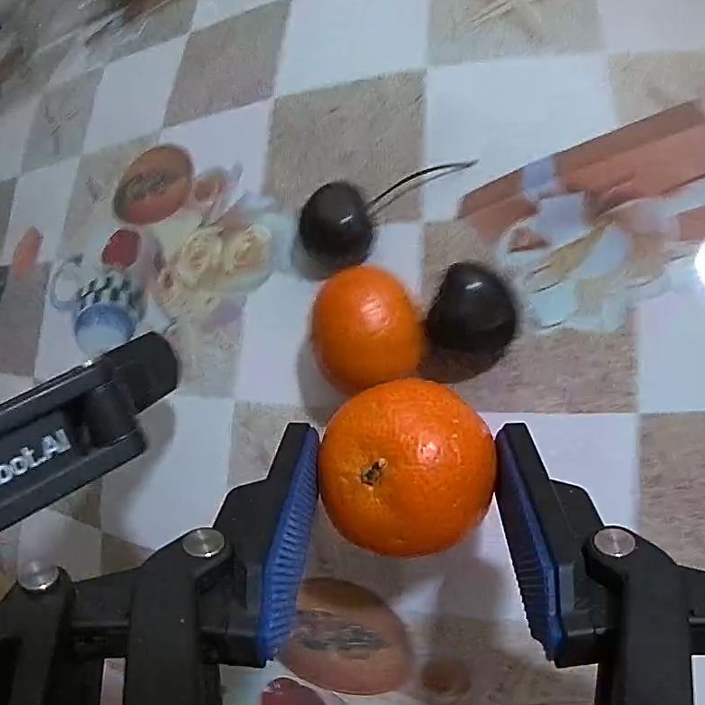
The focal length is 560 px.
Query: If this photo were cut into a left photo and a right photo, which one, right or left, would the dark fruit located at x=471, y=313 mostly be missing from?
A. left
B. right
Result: A
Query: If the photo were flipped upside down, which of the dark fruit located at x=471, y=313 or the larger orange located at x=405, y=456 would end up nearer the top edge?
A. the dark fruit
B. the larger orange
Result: B
